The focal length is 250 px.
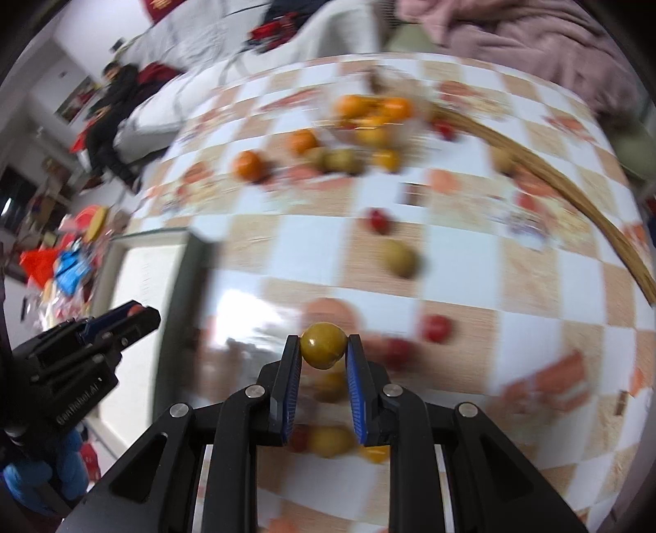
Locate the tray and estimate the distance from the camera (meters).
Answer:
[143,270], 0.277 meters

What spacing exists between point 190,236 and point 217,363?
125mm

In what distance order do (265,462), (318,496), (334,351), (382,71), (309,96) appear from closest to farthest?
(334,351), (318,496), (265,462), (382,71), (309,96)

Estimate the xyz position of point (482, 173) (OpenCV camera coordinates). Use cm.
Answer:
(15.5, -10.3, 19.1)

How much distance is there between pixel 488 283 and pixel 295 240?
16.7cm

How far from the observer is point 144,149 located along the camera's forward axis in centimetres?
129.1

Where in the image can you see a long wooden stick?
(574,197)

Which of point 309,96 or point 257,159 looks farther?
point 309,96

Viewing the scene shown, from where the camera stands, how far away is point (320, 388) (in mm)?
159

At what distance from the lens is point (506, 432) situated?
0.402ft

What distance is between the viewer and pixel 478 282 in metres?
0.166

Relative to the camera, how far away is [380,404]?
7.1 centimetres

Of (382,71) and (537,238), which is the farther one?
(382,71)

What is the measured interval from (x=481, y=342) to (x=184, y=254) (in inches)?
10.55

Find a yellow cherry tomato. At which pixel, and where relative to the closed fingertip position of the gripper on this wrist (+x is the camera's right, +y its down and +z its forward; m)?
[323,345], offset (0.000, -0.008, -0.021)

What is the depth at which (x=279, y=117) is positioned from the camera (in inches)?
11.82

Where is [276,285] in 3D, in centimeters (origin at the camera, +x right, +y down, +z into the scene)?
(-3.9, 0.4, 21.5)

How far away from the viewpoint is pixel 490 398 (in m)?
0.137

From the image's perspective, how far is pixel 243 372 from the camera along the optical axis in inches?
7.80

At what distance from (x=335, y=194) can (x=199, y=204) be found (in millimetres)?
180
